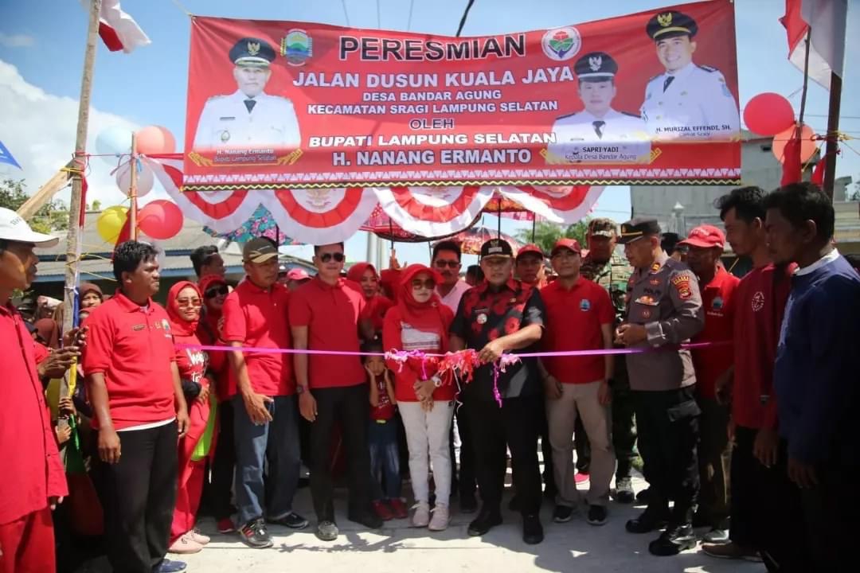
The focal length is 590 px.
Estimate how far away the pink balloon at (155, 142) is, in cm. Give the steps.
Opposite edges: (134, 139), (175, 139)
Actual span ≈ 40.2 cm
Span in pixels = 175 − 134 = 41 px
Depth = focal length × actual span / span in pixels = 590 × 40.2 / 41 = 578.5 cm
